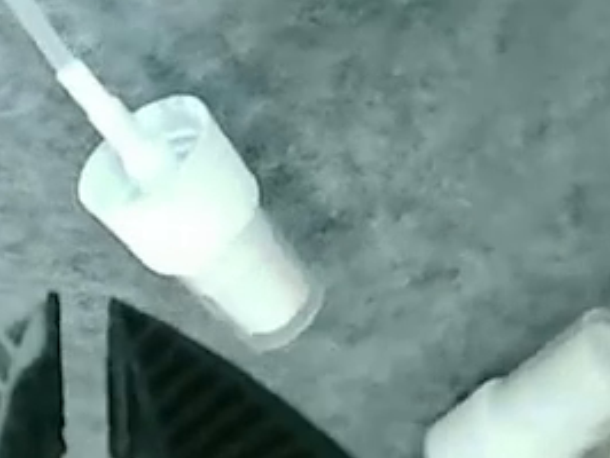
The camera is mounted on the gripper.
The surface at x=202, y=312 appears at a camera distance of 19.4 cm.
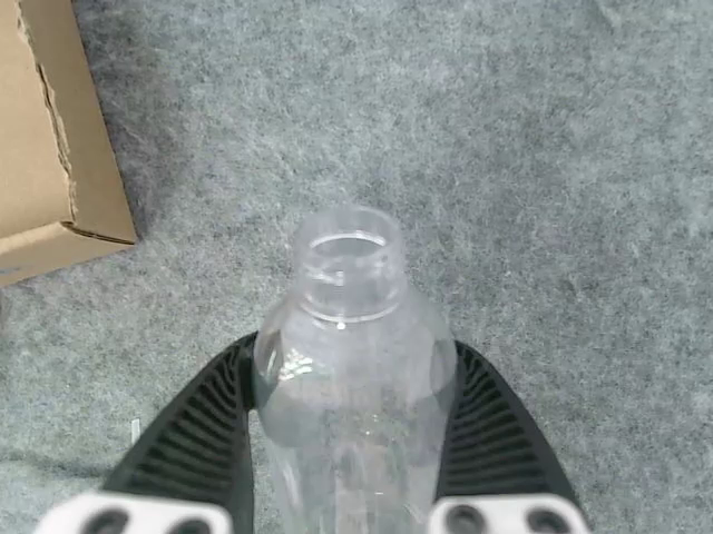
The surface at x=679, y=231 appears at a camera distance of 21.5 cm.
